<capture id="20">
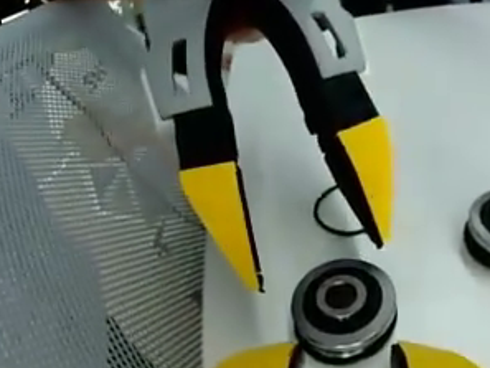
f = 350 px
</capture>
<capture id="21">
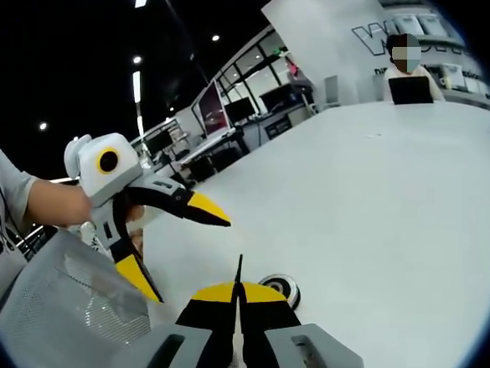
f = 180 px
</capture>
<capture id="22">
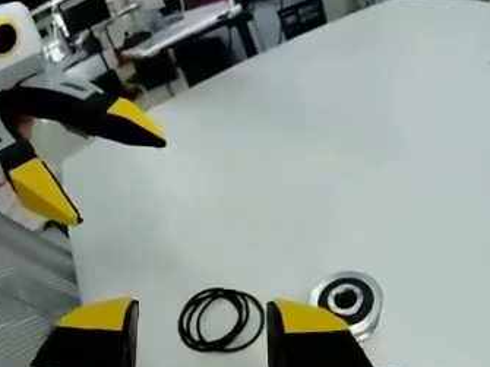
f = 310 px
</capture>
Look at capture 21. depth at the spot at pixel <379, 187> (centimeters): 20.2
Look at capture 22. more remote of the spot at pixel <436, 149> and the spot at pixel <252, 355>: spot at pixel <436, 149>
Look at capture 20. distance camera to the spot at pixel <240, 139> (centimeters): 29.0
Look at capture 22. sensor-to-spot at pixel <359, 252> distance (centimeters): 19.9
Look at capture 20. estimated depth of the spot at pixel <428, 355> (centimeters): 8.0
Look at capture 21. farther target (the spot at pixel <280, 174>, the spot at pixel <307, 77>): spot at pixel <307, 77>
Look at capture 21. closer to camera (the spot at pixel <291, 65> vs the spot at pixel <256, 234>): spot at pixel <256, 234>
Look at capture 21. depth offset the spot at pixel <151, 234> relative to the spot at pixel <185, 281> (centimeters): 19.6
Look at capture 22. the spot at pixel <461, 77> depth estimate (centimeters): 33.0
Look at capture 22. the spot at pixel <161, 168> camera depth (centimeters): 36.4
